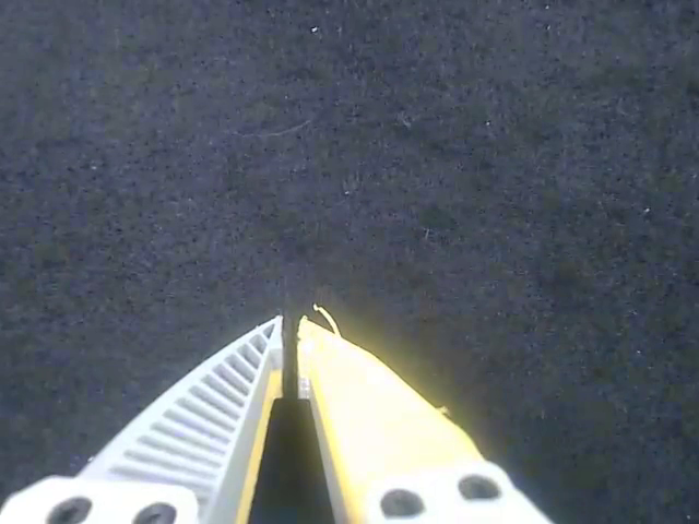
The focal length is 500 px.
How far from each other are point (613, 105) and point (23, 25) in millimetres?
184

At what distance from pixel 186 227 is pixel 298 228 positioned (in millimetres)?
34

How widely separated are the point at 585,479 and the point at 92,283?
14.9cm

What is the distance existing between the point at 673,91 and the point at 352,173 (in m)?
0.103

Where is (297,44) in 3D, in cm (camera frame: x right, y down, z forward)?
(-1.2, -6.6, 15.5)

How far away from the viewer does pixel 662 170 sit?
0.151 metres

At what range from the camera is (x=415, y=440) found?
8.7 cm

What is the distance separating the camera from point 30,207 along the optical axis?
0.148 m

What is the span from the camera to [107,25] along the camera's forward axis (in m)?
0.156

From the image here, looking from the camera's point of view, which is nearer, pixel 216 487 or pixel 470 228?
pixel 216 487

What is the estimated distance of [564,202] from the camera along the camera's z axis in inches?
5.88

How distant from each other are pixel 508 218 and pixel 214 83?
0.099 metres

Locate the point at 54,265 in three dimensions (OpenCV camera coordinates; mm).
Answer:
(-83, 3, 146)

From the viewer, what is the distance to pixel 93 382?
0.445ft

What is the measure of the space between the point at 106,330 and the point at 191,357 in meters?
0.028

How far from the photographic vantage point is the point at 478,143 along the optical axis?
0.497ft

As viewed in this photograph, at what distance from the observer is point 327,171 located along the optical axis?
0.151 m

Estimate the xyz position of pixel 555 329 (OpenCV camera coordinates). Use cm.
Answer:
(6.3, 2.1, 14.5)

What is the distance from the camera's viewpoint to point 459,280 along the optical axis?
5.74 inches
